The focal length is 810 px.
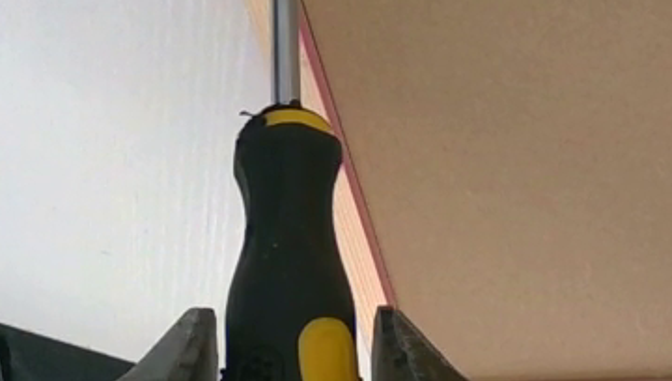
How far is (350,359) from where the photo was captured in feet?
0.40

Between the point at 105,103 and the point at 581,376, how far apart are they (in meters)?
0.21

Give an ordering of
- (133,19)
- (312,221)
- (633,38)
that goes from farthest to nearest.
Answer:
(133,19) > (633,38) > (312,221)

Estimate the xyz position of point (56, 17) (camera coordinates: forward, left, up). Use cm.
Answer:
(28.0, 9.8, 6.0)

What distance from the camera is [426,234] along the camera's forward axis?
0.974 ft

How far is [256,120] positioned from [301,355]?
0.05m

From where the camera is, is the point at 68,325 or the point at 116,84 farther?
the point at 68,325

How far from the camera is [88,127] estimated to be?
11.95 inches

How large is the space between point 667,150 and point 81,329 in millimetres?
262

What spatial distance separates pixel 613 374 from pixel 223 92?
0.18 metres

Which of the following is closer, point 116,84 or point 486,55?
point 486,55

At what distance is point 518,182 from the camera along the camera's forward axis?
0.28m

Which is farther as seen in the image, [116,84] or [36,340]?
[36,340]

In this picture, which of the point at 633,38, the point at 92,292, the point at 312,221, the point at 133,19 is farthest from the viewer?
the point at 92,292

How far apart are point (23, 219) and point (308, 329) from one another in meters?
0.26

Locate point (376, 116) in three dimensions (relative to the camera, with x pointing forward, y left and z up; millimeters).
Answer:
(273, -13, 24)

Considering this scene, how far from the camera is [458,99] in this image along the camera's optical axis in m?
0.26

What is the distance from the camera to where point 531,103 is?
0.26 meters

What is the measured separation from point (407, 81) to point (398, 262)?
0.251 ft

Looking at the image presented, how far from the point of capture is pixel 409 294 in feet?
1.03

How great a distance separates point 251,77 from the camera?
27.7 centimetres

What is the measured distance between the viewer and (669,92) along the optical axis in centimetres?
24.7

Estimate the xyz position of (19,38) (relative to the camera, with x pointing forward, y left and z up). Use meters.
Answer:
(0.288, 0.114, 0.055)
